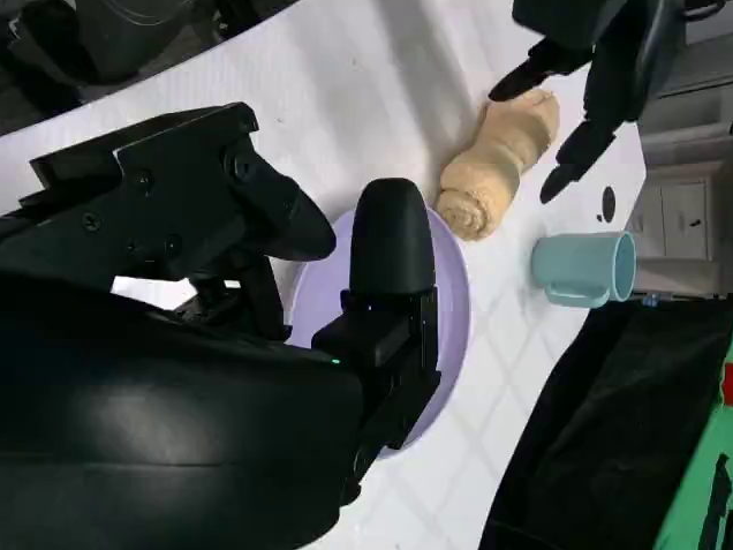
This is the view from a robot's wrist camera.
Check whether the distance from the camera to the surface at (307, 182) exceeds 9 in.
yes
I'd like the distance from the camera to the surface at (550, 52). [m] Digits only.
0.333
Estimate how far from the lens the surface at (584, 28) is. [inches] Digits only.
9.7
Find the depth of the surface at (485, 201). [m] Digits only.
0.378
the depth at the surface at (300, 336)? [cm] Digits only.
30.3
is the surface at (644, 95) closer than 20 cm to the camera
no
